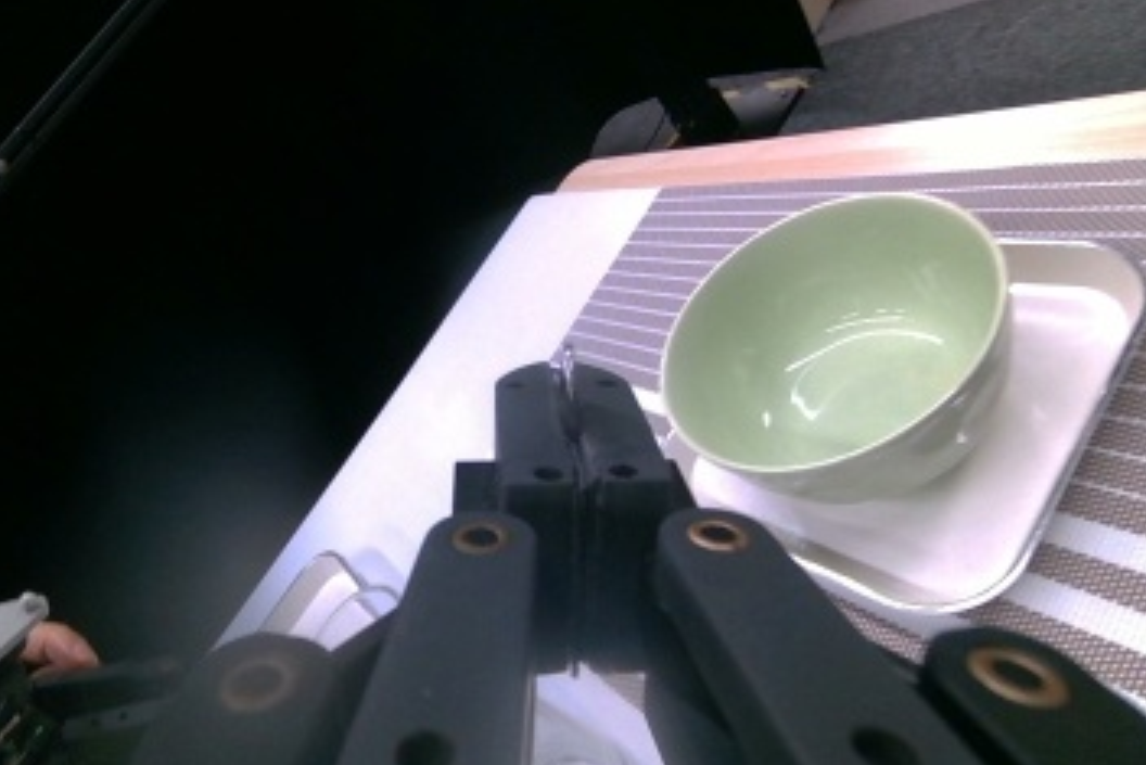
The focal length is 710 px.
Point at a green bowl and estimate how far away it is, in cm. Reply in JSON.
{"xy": [838, 346], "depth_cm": 29.7}
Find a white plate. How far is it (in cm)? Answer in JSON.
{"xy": [929, 551], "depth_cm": 24.3}
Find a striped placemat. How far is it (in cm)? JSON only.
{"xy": [1095, 600], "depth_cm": 20.8}
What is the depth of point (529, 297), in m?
0.535
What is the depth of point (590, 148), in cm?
164.6
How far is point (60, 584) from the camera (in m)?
1.112
